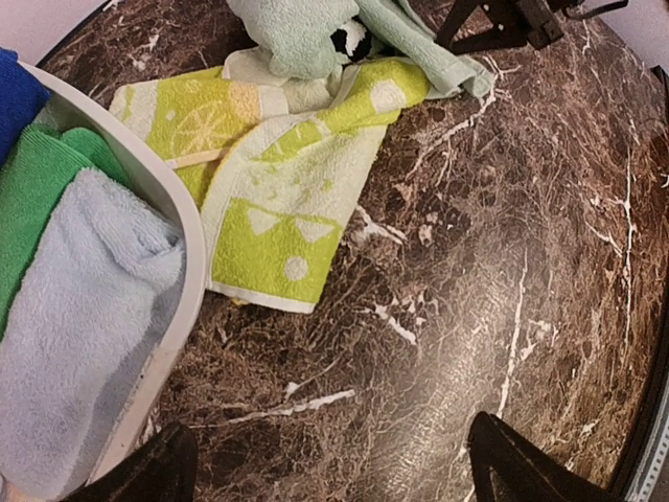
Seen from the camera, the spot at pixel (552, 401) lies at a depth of 9.8 inches.
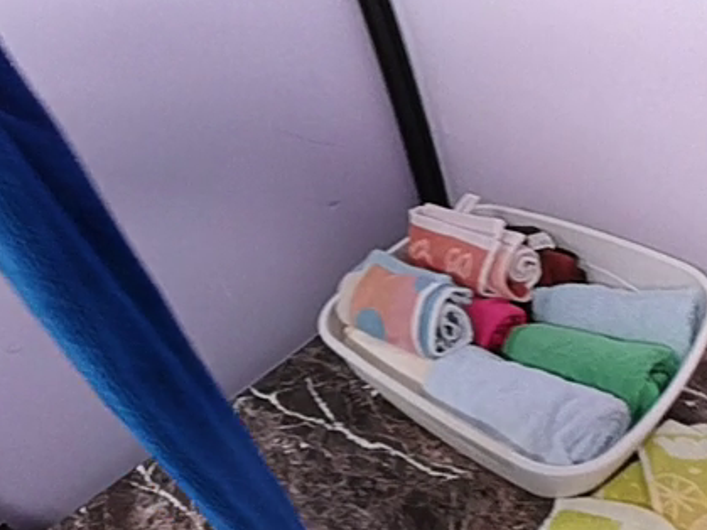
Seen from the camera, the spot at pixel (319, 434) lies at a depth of 22.5 inches.
